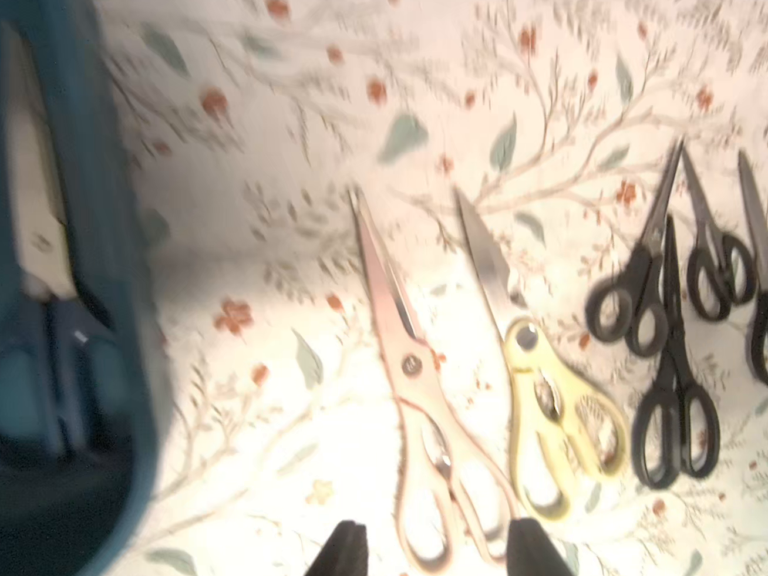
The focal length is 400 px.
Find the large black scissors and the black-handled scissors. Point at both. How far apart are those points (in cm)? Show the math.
Large black scissors: at (629, 288), depth ≈ 25.7 cm
Black-handled scissors: at (673, 396), depth ≈ 27.3 cm
Difference across the image ≈ 7.9 cm
Depth difference = 27.3 - 25.7 = 1.6 cm
Distance = √(difference across the image² + depth difference²) = √(7.9² + 1.6²) = 8.1 cm
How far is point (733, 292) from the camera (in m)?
0.286
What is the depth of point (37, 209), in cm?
15.4
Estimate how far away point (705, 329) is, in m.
0.286
